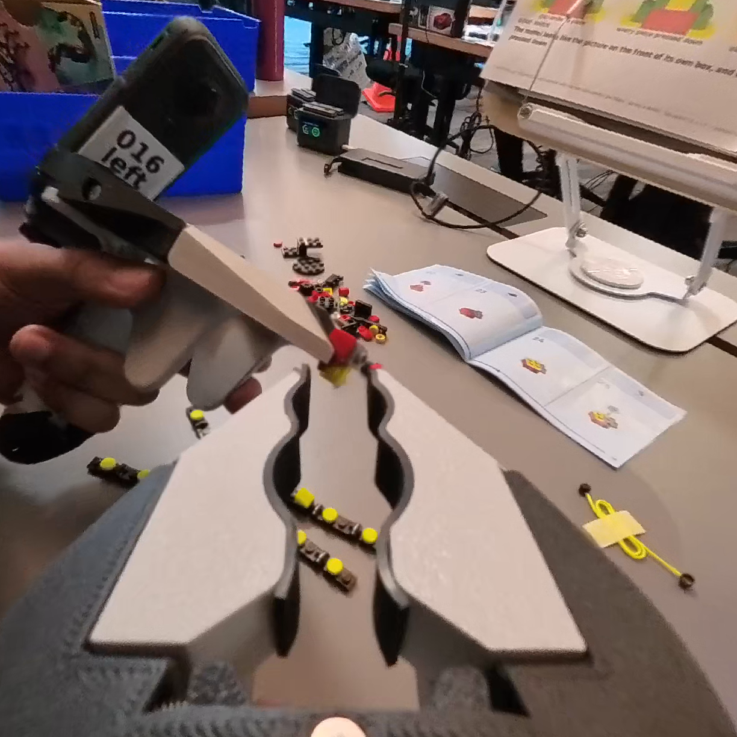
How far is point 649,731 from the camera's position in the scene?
0.175 ft

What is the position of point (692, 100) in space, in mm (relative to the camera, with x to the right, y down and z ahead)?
(229, -188, 384)

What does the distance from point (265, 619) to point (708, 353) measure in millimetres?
498

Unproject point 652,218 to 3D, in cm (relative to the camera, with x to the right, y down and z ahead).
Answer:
(109.0, -56.5, 202.5)

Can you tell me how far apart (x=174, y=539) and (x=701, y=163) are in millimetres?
426

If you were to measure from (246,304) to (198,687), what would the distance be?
0.396ft

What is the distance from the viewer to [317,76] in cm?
79.0

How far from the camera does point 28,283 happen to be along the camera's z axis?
18.4 centimetres

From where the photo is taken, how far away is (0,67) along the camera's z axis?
1.722ft

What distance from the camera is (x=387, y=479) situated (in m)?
0.104

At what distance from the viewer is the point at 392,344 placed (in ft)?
1.323

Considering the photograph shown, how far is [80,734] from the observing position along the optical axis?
49mm

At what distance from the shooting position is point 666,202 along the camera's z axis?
6.472 ft

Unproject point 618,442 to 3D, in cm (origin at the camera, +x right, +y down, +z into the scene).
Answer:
(17.0, 5.4, 34.1)

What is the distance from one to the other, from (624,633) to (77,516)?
0.854 feet

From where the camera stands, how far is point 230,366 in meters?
0.195

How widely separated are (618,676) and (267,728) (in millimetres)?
43
